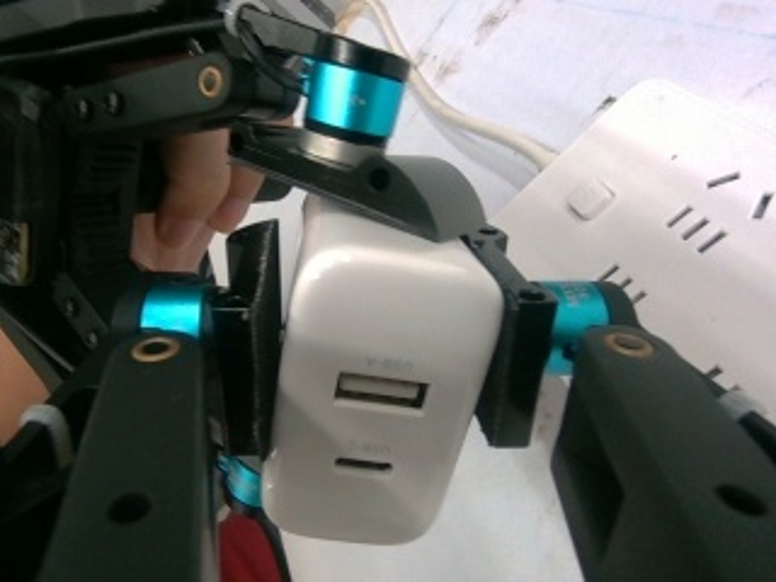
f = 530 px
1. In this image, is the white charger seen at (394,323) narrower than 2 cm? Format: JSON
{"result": false}
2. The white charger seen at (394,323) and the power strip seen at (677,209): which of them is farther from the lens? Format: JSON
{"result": "power strip"}
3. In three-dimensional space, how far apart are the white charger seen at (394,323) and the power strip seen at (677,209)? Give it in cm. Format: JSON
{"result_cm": 12.5}
